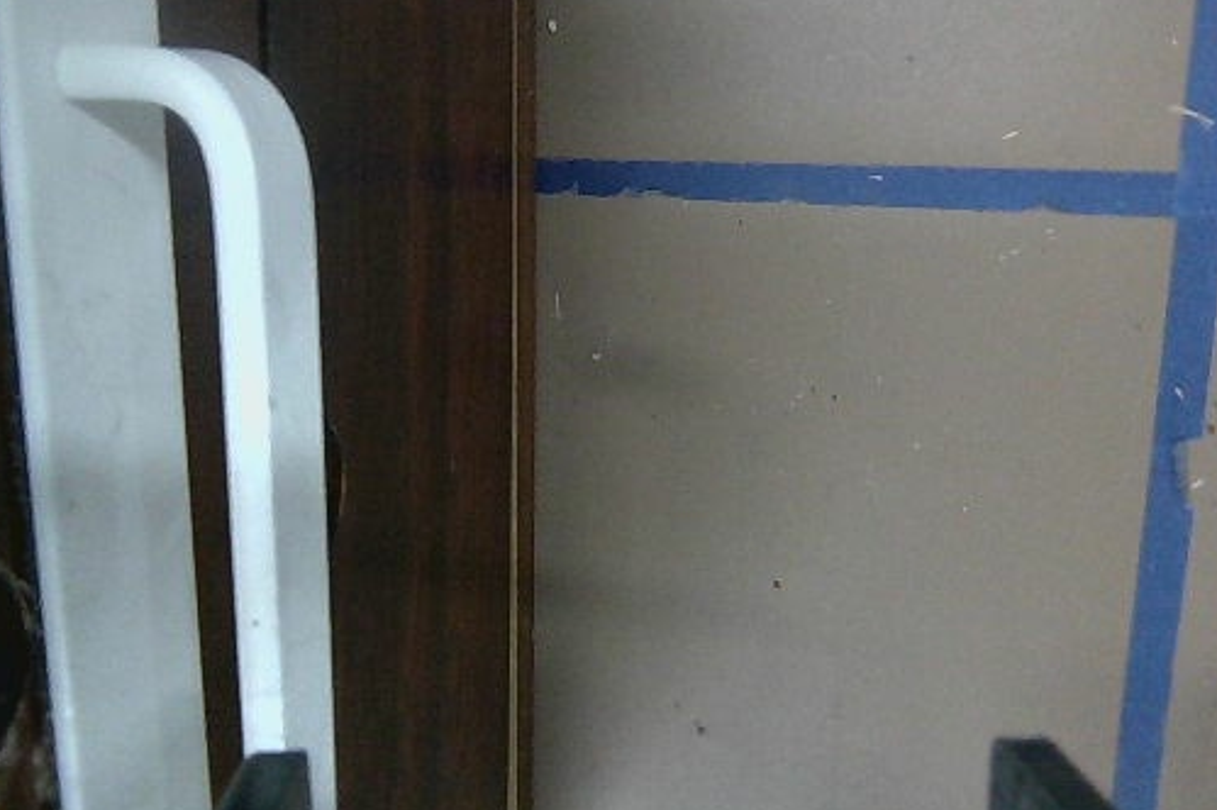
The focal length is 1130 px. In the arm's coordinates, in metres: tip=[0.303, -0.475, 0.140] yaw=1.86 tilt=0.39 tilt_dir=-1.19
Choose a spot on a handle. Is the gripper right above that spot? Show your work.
Handle: pixel (84, 74)
Where the gripper would land: (823, 507)
Offset right in the image ≈ -0.067 m
Offset up in the image ≈ 0.098 m
Image right, in the arm's axes = (cos(yaw), sin(yaw)) = (cos(1.86), sin(1.86)) = (-0.285, 0.958)
Image up, in the arm's axes = (-sin(yaw), cos(yaw)) = (-0.958, -0.285)
Move = offset right × image right + offset up × image up = -0.067 × (-0.285, 0.958) + 0.098 × (-0.958, -0.285) = (-0.075, -0.092) m
New position = tip + move = (0.303, -0.475) + (-0.075, -0.092) = (0.228, -0.567) m
Distance to move = √((-0.075)² + (-0.092)²) = 0.119 m
Lined up (within 0.02 m)? 0.119 ≥ 0.02, so no
